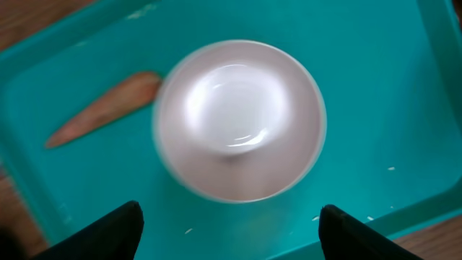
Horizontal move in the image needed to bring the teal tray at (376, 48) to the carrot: left.
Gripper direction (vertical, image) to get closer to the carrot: up.
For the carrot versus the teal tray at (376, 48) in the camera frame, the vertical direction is down.
